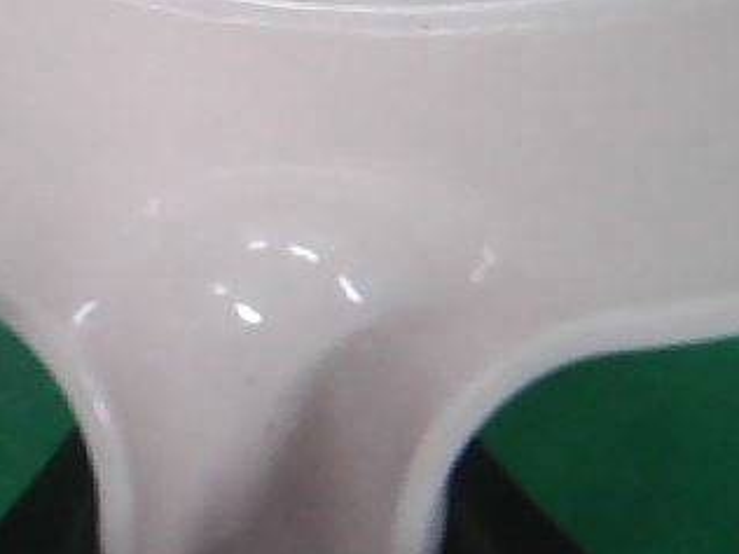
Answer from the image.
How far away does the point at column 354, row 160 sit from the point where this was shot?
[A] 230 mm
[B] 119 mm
[B] 119 mm
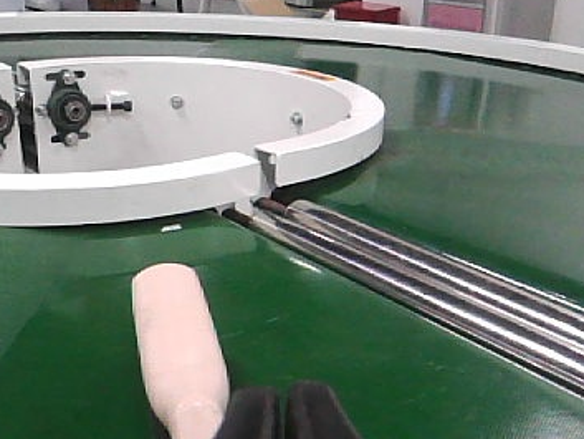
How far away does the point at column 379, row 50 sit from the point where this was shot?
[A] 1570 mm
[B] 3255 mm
[A] 1570 mm
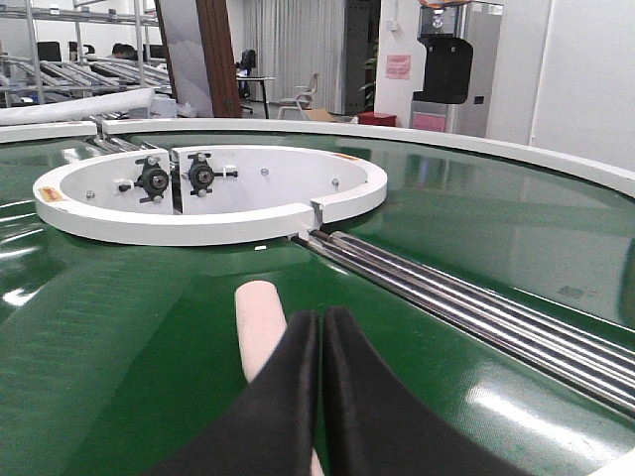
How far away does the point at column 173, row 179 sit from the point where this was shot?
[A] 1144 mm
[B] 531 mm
[A] 1144 mm
